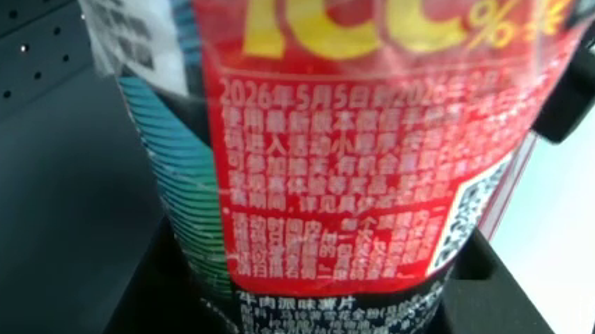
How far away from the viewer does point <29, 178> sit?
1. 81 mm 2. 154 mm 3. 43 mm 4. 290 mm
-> 4
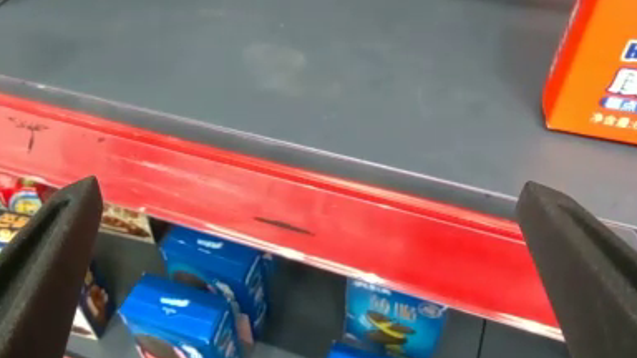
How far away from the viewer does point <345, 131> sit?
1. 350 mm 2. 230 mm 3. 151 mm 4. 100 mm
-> 2
